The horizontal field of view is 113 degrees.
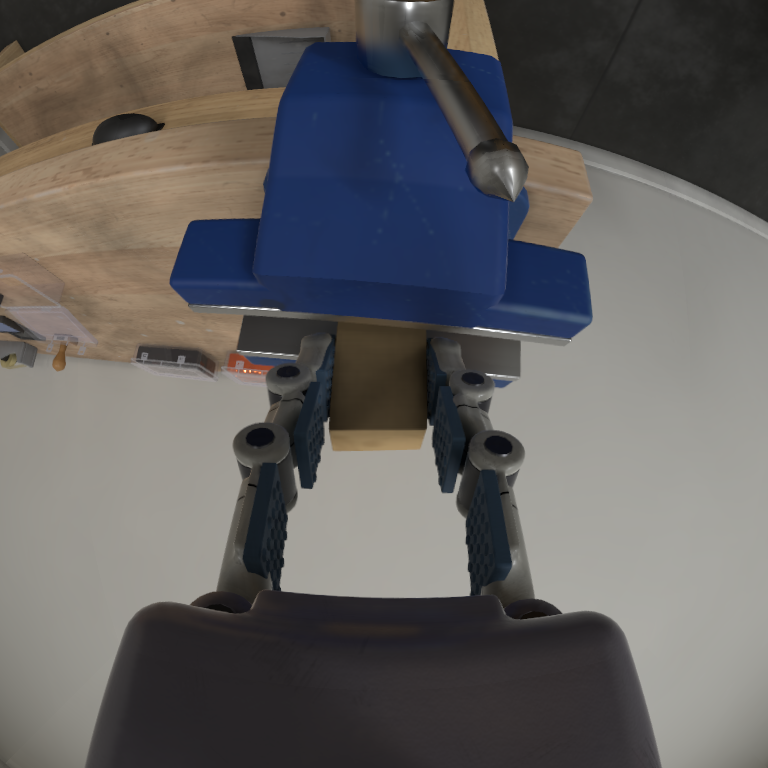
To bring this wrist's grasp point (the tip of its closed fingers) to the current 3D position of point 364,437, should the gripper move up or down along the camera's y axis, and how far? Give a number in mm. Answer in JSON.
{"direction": "down", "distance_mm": 19}

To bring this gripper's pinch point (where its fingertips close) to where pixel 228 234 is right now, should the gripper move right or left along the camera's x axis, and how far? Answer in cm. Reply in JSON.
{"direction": "left", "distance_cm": 5.1}

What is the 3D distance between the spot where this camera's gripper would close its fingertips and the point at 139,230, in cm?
29.3

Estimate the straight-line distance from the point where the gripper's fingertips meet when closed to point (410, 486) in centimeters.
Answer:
66.5

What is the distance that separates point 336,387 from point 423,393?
0.101 feet

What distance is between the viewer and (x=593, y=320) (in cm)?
86.2

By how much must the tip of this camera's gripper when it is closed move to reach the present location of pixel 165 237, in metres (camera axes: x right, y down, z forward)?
(-0.195, -0.132, 0.155)

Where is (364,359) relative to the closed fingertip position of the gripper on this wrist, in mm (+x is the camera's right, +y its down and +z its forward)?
(-6, -9, 1)

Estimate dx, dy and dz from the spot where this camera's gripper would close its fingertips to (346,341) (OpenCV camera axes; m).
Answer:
(-0.012, -0.016, 0.004)

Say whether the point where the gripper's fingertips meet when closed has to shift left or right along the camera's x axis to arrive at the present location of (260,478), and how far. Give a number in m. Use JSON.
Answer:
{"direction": "left", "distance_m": 0.027}

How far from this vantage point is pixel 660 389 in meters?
0.825

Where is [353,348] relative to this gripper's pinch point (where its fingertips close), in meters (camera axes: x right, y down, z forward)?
(-0.010, -0.014, 0.003)

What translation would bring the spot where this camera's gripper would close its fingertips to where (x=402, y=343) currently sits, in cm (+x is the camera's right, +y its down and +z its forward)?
(0.8, -1.6, 0.5)

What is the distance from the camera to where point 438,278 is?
4.12 inches

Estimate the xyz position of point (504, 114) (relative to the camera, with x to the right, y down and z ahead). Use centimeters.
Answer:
(3.7, -8.3, 9.6)

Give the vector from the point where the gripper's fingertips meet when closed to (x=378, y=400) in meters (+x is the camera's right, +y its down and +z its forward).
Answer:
(0.000, 0.005, -0.004)

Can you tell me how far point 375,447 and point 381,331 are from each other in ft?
0.147

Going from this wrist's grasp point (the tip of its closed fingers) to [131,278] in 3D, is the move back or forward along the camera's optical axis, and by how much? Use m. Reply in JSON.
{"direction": "forward", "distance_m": 0.235}

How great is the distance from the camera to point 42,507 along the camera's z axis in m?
0.725

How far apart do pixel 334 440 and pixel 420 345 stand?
0.048 meters
